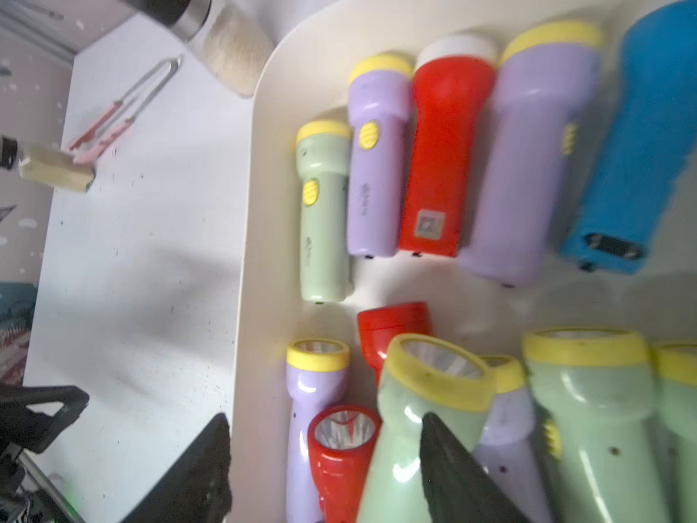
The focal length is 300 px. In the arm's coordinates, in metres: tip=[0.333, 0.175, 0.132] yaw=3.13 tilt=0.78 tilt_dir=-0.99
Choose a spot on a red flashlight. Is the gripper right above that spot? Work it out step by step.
Red flashlight: at (344, 428)
Spot straight below the gripper: (373, 397)
Error right in the picture ≈ -0.037 m
Error up in the picture ≈ -0.030 m
Picture right, in the arm's axes = (cos(yaw), sin(yaw)) = (cos(3.13), sin(3.13)) = (-1.000, 0.012)
Picture up, in the arm's axes = (-sin(yaw), cos(yaw)) = (-0.012, -1.000)
Move = error right × picture right + error up × picture up = -0.037 × (-1.000, 0.012) + (-0.030) × (-0.012, -1.000) = (0.037, 0.030) m
Target = tip + move = (0.333, 0.175) + (0.037, 0.030) = (0.370, 0.205) m
Distance to move = √(0.037² + 0.030²) = 0.048 m
Lined up (within 0.02 m)? 0.048 ≥ 0.02, so no
